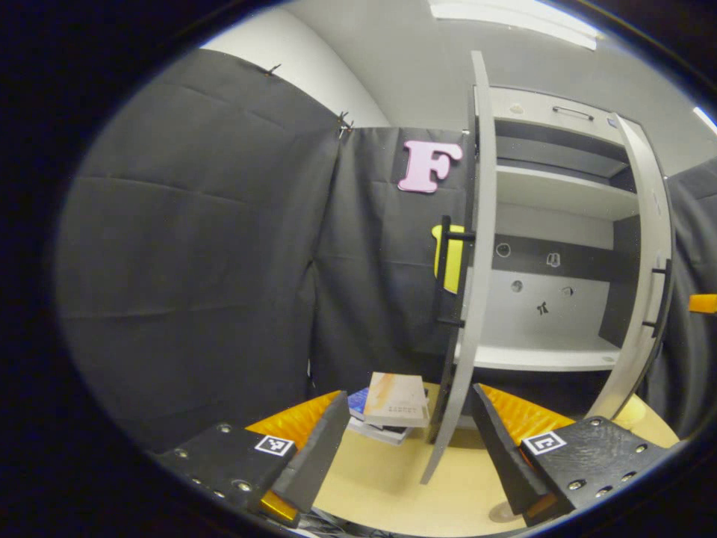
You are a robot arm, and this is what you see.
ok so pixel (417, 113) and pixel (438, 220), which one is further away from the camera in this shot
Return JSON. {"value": "pixel (417, 113)"}
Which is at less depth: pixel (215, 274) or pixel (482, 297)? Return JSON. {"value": "pixel (482, 297)"}
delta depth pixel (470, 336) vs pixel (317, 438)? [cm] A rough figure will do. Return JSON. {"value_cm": 11}
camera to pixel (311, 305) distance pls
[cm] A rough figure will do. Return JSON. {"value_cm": 98}
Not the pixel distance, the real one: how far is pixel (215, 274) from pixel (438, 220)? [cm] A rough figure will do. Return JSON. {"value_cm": 84}
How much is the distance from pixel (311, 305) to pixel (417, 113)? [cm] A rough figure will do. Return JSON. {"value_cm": 215}
